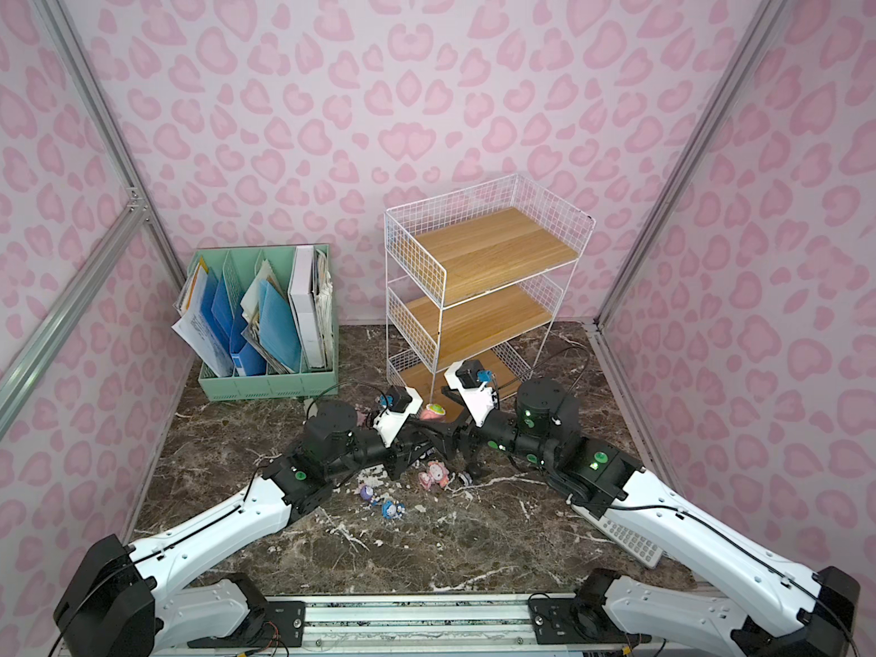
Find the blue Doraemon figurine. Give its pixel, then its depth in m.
(390, 510), 0.860 m
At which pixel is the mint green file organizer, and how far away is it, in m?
(279, 384), 1.031 m
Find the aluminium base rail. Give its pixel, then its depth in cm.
(278, 623), 74.9 cm
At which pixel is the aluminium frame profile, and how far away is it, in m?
(30, 368), 0.631 m
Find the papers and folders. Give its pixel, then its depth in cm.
(273, 329), 95.7 cm
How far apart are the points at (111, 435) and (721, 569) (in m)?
1.033
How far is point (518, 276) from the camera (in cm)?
73.7
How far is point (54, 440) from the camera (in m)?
0.730
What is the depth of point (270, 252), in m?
1.038
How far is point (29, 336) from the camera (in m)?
0.674
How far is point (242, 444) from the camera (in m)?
0.990
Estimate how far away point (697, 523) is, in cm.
45.2
